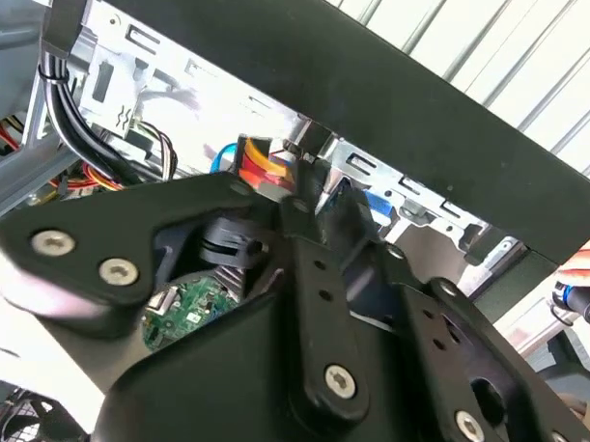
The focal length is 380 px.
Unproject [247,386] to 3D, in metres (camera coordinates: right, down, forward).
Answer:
(-0.008, 0.028, 0.064)

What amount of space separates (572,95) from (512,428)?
0.313 meters

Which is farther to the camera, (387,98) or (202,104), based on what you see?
(202,104)

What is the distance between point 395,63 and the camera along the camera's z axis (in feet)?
0.421

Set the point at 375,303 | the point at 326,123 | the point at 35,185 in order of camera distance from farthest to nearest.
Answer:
1. the point at 35,185
2. the point at 326,123
3. the point at 375,303

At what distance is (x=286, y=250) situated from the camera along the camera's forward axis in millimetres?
101

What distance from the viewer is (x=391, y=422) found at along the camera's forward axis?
0.230ft

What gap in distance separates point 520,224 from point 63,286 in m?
0.164

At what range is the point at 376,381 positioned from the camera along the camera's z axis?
0.077m

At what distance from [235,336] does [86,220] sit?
38mm

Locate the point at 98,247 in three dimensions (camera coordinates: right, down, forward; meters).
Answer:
(-0.038, 0.005, 0.073)

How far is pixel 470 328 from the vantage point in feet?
0.346

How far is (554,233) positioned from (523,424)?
0.345 ft

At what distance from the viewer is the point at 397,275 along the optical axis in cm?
11.6

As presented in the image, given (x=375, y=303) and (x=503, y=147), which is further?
(x=503, y=147)

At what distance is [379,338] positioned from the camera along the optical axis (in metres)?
0.090

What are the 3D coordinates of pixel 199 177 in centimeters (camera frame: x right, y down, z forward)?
(-2.8, -1.3, 11.2)

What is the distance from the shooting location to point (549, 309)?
40.7 centimetres

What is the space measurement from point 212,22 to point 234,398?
115mm

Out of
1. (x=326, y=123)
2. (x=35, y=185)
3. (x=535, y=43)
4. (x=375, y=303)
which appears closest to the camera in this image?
(x=375, y=303)

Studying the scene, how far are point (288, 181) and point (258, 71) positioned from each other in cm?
4.1

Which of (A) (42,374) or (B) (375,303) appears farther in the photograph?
(B) (375,303)

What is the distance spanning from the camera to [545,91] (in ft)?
0.980
